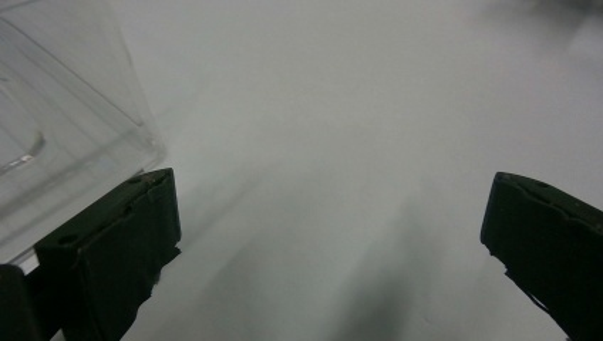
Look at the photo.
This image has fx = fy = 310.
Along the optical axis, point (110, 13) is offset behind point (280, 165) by 54 millimetres.
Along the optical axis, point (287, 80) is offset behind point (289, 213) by 51 millimetres.
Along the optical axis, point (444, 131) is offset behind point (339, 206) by 36 millimetres.
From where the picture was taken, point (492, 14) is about 264 millimetres away.
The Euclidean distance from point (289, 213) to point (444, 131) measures 103 millimetres.
